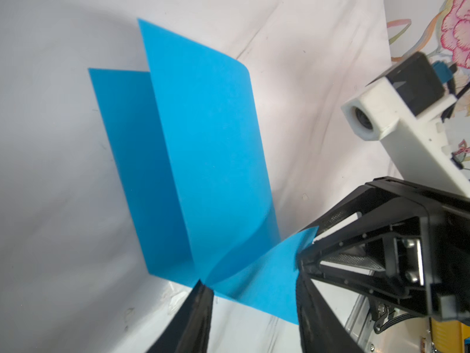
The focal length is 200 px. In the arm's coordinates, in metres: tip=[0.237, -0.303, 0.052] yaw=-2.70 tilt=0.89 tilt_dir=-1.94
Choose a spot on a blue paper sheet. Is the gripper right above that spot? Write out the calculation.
Blue paper sheet: pixel (180, 120)
Where the gripper would land: (208, 262)
Offset right in the picture ≈ -0.033 m
Offset up in the picture ≈ 0.071 m
Picture right, in the arm's axes = (cos(yaw), sin(yaw)) = (cos(-2.70), sin(-2.70)) = (-0.904, -0.427)
Picture up, in the arm's axes = (-sin(yaw), cos(yaw)) = (0.427, -0.904)
Move = offset right × picture right + offset up × picture up = -0.033 × (-0.904, -0.427) + 0.071 × (0.427, -0.904) = (0.060, -0.050) m
Target = tip + move = (0.237, -0.303) + (0.060, -0.050) = (0.297, -0.353) m
Distance to move = √(0.060² + (-0.050)²) = 0.078 m
Lined up (within 0.02 m)? 0.078 ≥ 0.02, so no
